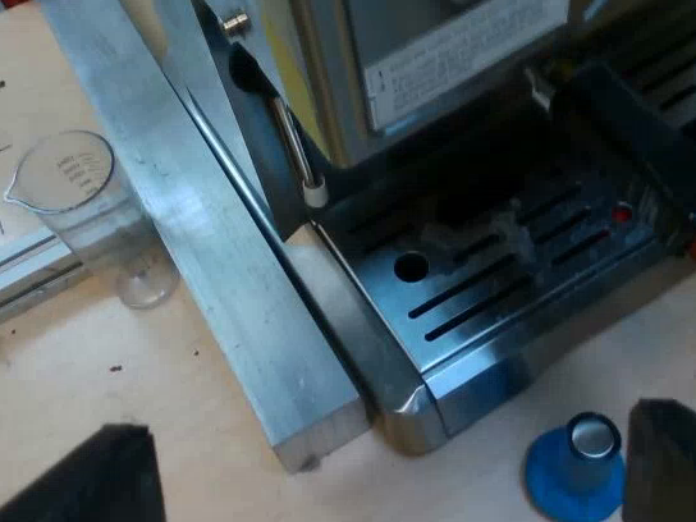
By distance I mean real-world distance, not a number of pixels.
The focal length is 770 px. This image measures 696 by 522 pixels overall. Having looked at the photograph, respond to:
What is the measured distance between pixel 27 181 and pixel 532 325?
0.270m

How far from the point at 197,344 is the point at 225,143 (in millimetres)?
122

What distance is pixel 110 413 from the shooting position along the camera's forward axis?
455 mm

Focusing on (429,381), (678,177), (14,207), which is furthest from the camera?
(14,207)

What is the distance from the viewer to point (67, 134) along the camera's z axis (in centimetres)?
41.9

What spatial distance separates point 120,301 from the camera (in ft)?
1.617

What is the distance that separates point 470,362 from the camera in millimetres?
383

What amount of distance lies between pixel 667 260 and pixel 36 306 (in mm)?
377

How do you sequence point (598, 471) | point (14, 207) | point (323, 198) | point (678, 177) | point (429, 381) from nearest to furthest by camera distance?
point (678, 177), point (598, 471), point (429, 381), point (323, 198), point (14, 207)

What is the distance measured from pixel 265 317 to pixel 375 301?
0.060 m

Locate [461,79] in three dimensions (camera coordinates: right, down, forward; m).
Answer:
(0.034, -0.054, 0.235)

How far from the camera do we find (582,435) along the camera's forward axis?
342 millimetres

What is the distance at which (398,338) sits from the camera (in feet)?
1.282

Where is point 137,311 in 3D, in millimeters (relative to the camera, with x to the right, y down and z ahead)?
(-131, 32, 488)

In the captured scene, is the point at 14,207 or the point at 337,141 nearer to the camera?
the point at 337,141

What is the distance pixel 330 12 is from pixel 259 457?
11.60 inches

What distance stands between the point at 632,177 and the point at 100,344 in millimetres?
339

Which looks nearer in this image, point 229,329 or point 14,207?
point 229,329

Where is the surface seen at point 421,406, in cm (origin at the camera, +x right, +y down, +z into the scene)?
(3.6, 7.1, 37.7)

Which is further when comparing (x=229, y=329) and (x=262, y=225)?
(x=262, y=225)

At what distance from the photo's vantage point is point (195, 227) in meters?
0.452

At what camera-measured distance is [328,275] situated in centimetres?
42.0

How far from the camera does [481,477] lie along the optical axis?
40.6cm
